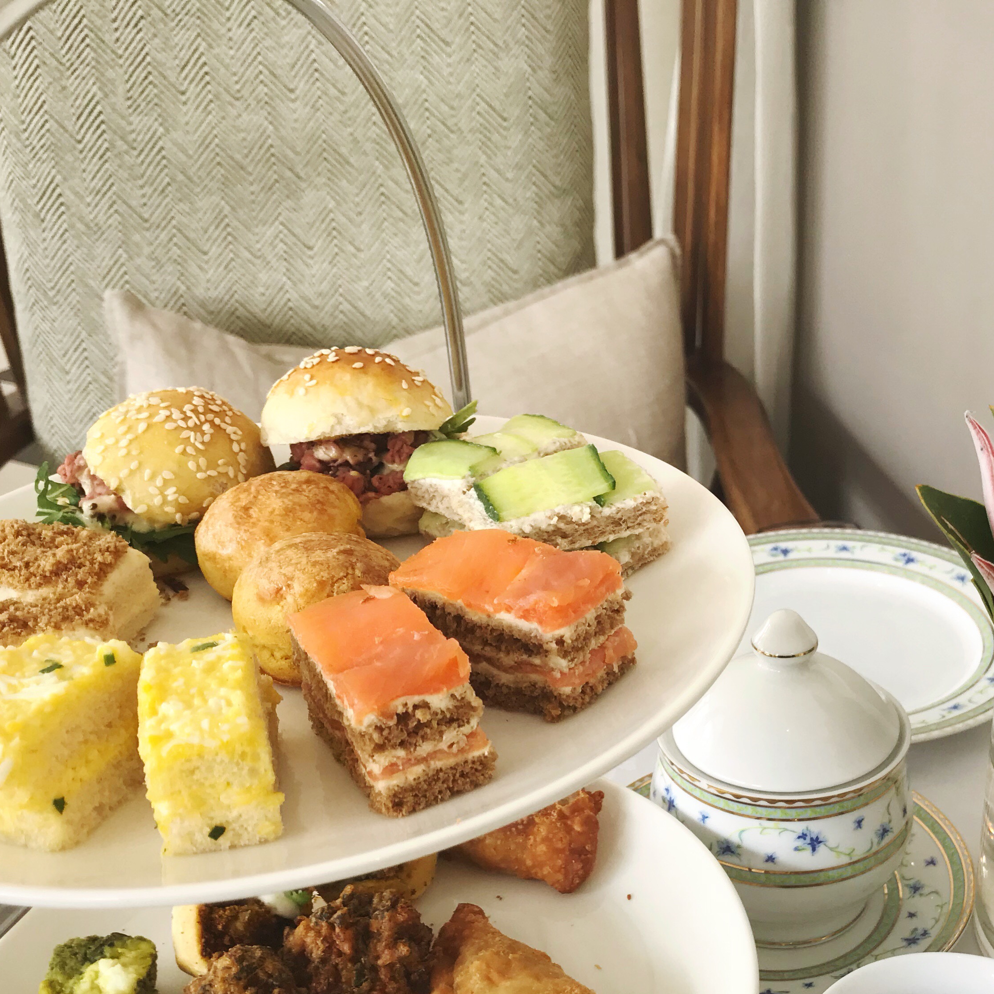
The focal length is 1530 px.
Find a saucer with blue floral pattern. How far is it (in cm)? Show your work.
Position in the image: (884, 921)
Edges: (758, 992), (971, 860)
Size in pixels = √((971 - 758)² + (992 - 860)²) = 251 px
True size ≈ 9.1 cm
Depth = focal length · true size / size in pixels = 1530 · 9.1 / 251 = 55.5 cm
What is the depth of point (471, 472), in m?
0.496
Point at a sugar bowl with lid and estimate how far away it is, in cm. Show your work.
Position in the image: (790, 782)
Edges: (769, 617), (819, 940)
Size in pixels = √((819 - 769)² + (940 - 617)²) = 327 px
True size ≈ 11.0 cm
Depth = focal length · true size / size in pixels = 1530 · 11.0 / 327 = 51.5 cm
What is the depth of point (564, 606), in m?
0.415
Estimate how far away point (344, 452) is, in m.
0.533
